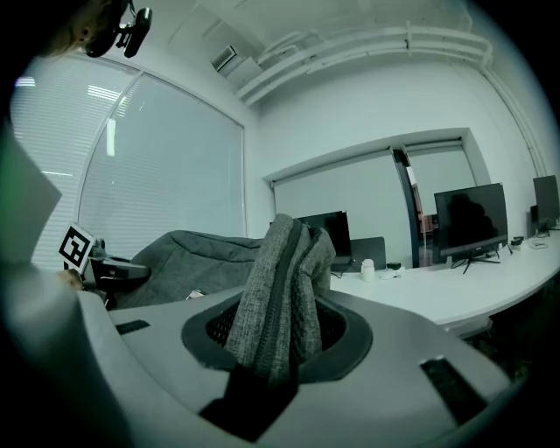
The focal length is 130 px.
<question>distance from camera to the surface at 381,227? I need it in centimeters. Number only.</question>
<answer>90</answer>
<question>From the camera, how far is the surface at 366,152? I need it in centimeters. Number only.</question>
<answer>96</answer>
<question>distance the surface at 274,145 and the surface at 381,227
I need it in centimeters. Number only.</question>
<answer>127</answer>
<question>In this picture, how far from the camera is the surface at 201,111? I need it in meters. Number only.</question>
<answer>0.86</answer>
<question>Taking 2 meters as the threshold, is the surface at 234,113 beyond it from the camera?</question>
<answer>no</answer>
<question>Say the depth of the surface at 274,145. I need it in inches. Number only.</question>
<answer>50</answer>
